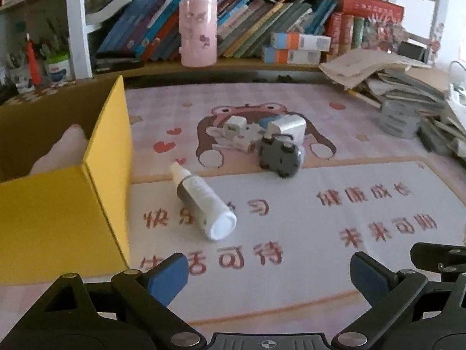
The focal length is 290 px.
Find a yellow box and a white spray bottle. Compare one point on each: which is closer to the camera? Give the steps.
Yellow box: at (40, 222), depth ~ 16.3 cm
White spray bottle: at (204, 204), depth ~ 26.7 cm
Compare the depths: 16.3 < 26.7
Closer: yellow box
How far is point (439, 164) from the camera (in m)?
0.430
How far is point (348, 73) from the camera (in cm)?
57.3
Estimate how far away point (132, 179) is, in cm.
33.4
